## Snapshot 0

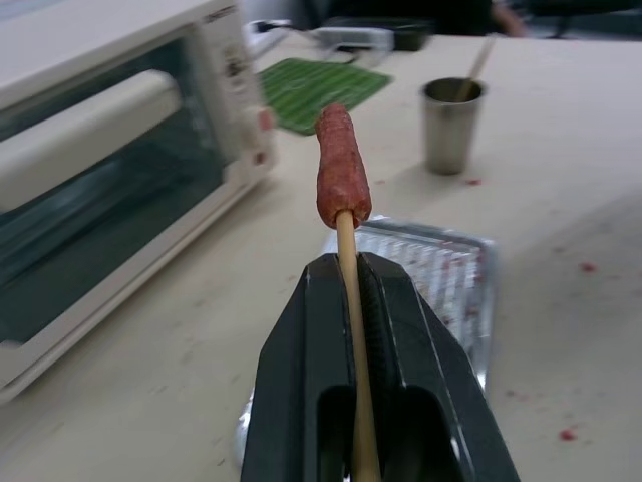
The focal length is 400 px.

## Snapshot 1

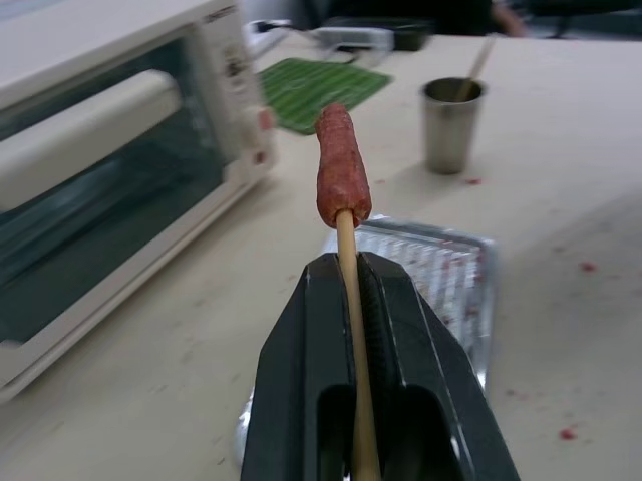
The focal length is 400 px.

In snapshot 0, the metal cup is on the right.
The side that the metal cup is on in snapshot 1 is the right.
